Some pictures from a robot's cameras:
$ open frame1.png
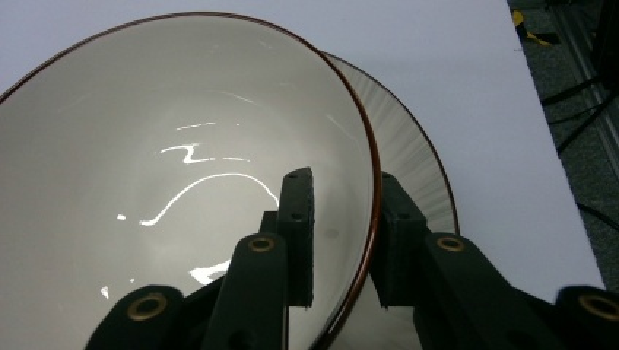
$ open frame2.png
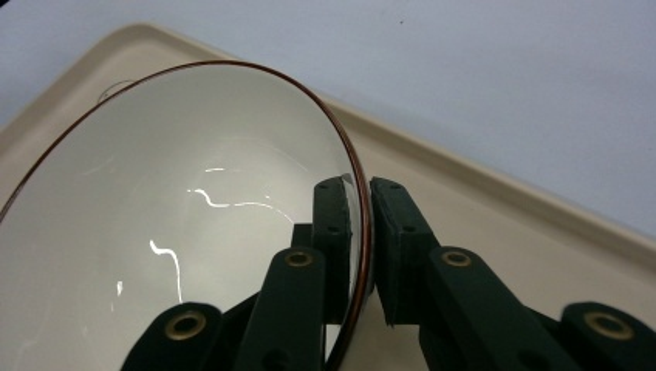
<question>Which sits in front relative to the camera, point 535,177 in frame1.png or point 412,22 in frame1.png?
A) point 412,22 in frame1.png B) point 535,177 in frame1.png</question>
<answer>B)</answer>
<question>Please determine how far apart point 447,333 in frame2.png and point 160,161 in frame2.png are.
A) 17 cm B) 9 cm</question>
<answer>B)</answer>
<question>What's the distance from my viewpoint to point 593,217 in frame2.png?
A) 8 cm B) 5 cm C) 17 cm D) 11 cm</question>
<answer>D)</answer>
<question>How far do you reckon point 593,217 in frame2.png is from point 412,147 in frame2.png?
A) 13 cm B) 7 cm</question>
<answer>B)</answer>
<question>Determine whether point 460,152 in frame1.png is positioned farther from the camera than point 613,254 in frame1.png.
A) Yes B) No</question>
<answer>B)</answer>
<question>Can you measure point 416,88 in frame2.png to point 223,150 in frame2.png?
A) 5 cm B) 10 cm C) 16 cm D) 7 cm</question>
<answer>B)</answer>
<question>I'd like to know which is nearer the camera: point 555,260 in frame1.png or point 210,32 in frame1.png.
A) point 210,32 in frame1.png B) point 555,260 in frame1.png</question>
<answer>A)</answer>
